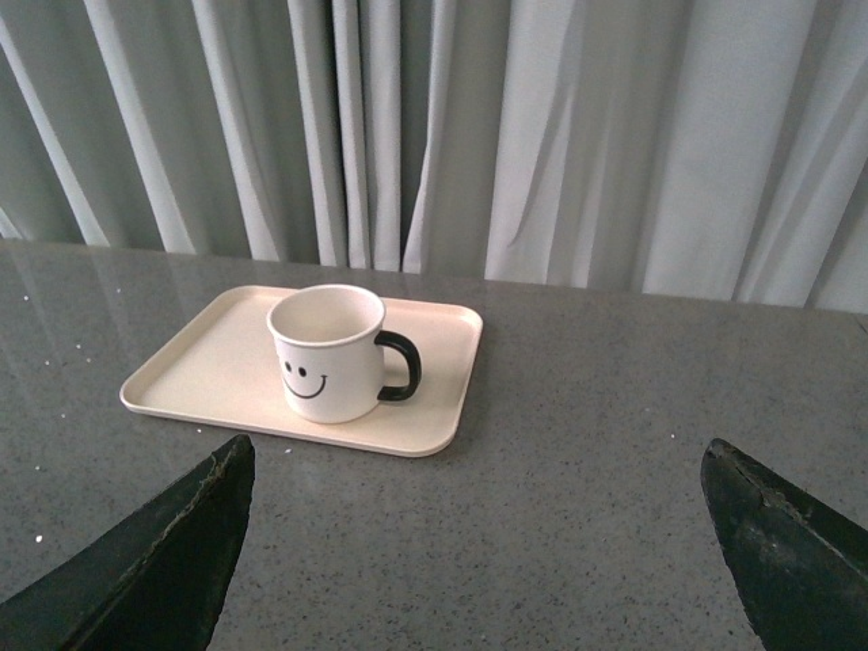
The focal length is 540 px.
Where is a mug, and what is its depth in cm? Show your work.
Position in the image: (327, 326)
Endpoints: (329, 285), (361, 415)
Span in the image = sqrt((361 - 329)**2 + (415 - 285)**2) = 134 px
Real span ~ 11.6 cm
Distance from the camera = focal length * real span / span in the image = 540 * 11.6 / 134 = 46.7 cm
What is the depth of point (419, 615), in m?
0.317
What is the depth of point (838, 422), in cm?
45.5
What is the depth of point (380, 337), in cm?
42.7
